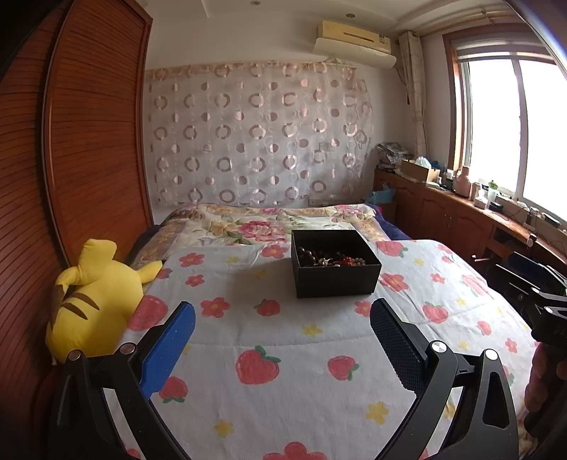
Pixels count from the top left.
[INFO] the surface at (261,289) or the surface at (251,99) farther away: The surface at (251,99).
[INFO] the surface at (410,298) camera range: 0.31 meters.
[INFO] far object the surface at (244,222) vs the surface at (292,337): The surface at (244,222).
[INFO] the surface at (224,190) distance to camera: 2.10 meters.
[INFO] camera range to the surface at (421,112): 1.60 meters.
